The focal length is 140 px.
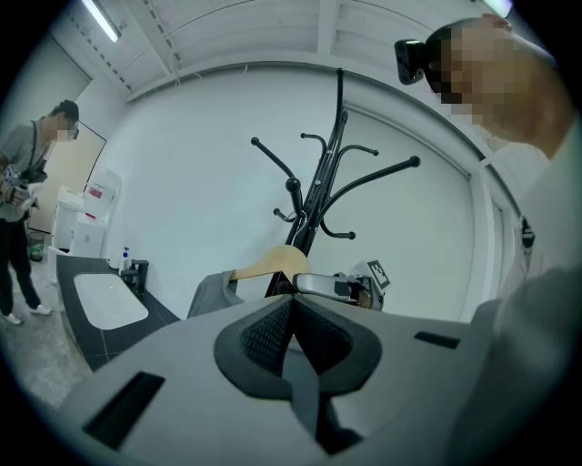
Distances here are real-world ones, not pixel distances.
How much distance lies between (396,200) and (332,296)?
0.878m

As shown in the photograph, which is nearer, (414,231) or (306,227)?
(306,227)

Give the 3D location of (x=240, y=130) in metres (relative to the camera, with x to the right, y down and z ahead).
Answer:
(-0.305, -0.601, 0.683)

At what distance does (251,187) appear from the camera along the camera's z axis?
2.012 feet

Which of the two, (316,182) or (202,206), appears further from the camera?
(202,206)

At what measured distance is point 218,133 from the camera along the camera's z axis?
27.25 inches

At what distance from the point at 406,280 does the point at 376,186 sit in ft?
1.998

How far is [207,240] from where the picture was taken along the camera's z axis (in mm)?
582

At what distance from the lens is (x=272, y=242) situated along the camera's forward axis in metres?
0.563

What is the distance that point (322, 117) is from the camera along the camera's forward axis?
0.670 meters

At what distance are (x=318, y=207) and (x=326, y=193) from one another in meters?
0.041

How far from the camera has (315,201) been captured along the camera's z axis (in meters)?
0.297

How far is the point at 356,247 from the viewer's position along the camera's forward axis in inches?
27.59

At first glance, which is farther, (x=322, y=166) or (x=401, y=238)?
(x=401, y=238)

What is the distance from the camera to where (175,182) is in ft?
2.145

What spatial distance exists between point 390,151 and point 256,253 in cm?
112.7

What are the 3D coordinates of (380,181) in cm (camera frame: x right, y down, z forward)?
(56.4, -31.7, 75.7)
